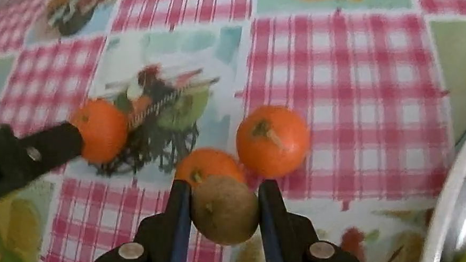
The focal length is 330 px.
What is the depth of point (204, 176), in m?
0.151
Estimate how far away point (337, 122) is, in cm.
17.5
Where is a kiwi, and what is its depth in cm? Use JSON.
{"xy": [223, 206], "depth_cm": 10.8}
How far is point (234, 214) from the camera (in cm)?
10.8
